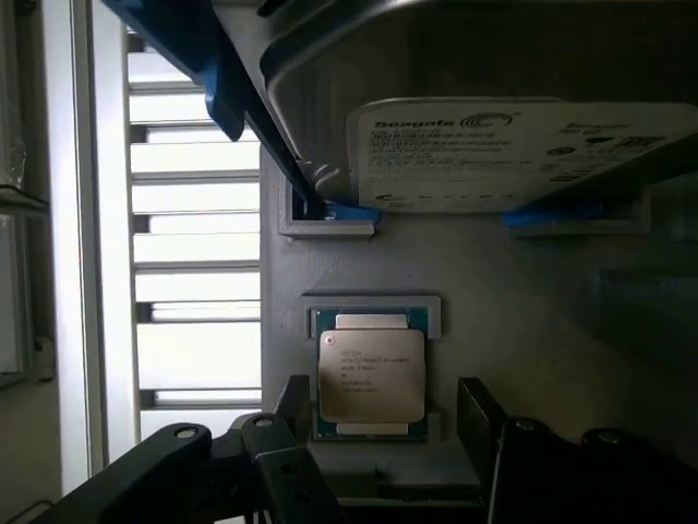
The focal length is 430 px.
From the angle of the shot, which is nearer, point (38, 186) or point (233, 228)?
point (233, 228)

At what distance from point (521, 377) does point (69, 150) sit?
22.2 cm

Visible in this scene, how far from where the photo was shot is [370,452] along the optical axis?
18.3 centimetres

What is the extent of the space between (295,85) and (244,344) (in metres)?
0.15

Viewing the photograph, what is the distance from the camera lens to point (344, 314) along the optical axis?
173 mm

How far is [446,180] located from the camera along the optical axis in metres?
0.11

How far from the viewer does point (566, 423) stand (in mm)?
182

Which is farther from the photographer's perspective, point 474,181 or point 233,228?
point 233,228

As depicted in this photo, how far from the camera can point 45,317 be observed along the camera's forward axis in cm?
101.3

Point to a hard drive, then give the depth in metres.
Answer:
(513, 153), 0.087 metres

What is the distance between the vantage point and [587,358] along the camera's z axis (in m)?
0.18

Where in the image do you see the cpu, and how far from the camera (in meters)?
(371, 377), 0.171 meters

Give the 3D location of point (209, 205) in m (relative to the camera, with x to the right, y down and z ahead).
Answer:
(-0.062, -0.027, 0.191)

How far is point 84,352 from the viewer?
0.19m

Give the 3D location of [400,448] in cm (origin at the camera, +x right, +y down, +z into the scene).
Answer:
(2.2, 7.7, 18.2)

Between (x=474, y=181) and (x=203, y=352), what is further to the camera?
(x=203, y=352)

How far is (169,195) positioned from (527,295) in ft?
0.53

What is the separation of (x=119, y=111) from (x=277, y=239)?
3.65 inches

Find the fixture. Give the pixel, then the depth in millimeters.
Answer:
(524, 317), 181 millimeters

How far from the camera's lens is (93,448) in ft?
0.64
